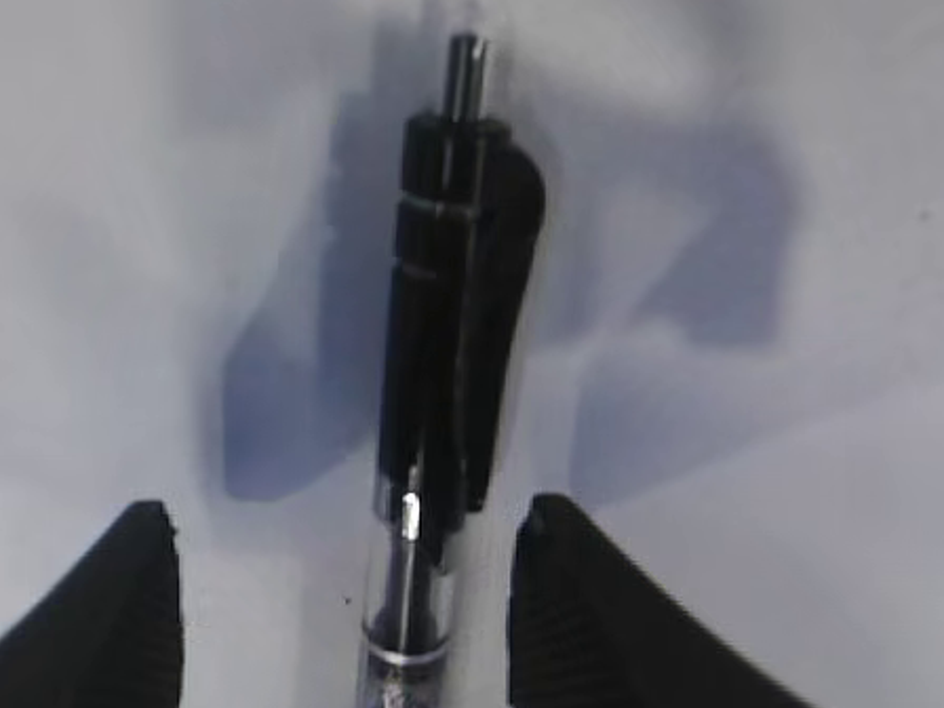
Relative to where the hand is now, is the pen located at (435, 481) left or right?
right
